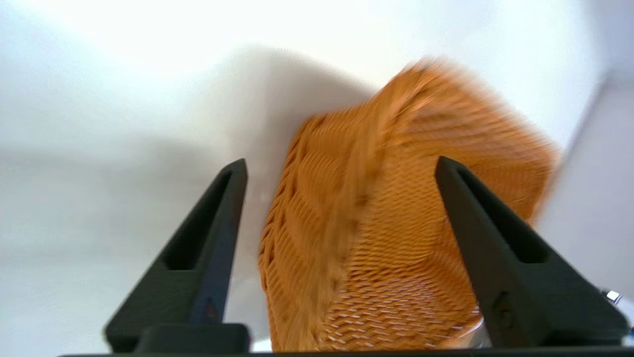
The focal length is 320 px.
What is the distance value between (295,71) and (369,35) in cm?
6.3

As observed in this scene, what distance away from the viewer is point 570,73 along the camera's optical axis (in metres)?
0.498

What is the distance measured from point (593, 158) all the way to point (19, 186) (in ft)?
2.777

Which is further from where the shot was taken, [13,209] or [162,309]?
[13,209]

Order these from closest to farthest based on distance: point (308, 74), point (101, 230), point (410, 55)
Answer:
point (101, 230) → point (308, 74) → point (410, 55)

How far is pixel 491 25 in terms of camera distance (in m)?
0.299

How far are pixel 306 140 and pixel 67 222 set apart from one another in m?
0.122

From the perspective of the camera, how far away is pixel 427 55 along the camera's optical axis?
0.257m

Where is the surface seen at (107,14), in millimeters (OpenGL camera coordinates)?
(-81, 63, -119)

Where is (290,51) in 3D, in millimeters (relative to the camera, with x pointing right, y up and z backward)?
(-17, 72, -175)

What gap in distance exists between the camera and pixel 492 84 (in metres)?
0.348

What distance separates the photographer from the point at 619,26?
19.50 inches

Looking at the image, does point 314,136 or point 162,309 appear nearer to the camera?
point 162,309

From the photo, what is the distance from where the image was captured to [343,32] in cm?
19.4

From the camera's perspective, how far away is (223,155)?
0.173 metres

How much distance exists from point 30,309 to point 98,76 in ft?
0.344

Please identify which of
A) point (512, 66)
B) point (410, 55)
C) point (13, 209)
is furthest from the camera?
point (512, 66)

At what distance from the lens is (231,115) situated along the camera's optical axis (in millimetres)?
166

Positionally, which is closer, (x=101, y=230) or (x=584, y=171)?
(x=101, y=230)

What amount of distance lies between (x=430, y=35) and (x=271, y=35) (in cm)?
14.6

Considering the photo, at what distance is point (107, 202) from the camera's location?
0.466 feet

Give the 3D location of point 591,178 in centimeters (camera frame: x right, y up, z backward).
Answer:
(54.8, 0.8, -64.3)

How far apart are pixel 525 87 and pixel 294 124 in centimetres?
36.0
